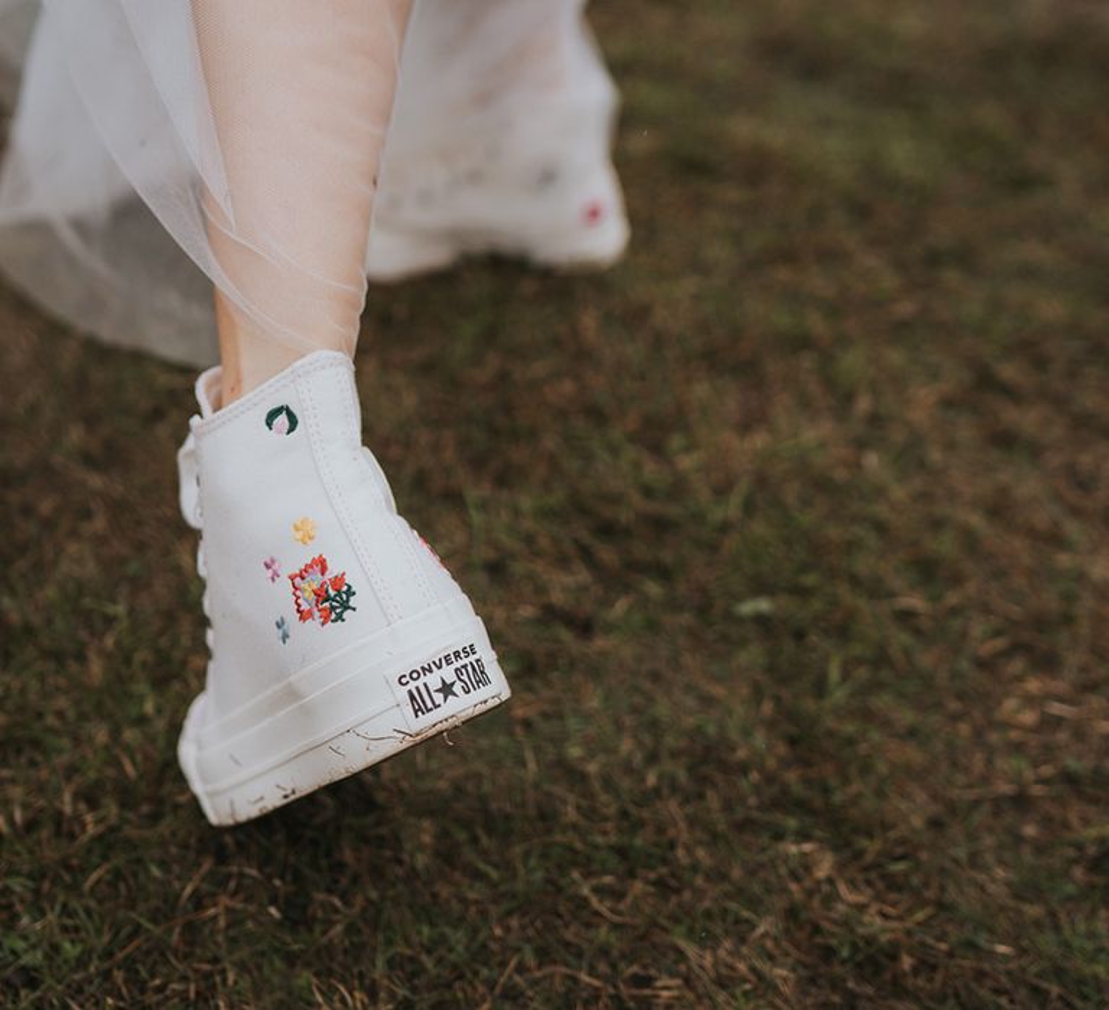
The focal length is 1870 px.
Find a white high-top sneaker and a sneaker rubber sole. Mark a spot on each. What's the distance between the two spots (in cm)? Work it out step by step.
White high-top sneaker: at (312, 602), depth ≈ 67.0 cm
Sneaker rubber sole: at (342, 713), depth ≈ 66.4 cm
Offset across the image ≈ 4.1 cm
Depth offset = 67.0 - 66.4 = 0.6 cm
Distance = sqrt(offset across the image^2 + depth offset^2) = sqrt(4.1^2 + 0.6^2) = 4.1 cm
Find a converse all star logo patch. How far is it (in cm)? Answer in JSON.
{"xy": [442, 686], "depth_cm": 66.2}
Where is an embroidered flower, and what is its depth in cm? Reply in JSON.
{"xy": [321, 593], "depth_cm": 66.9}
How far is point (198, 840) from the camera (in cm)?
75.3
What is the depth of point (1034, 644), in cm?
89.6
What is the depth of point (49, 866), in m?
0.736
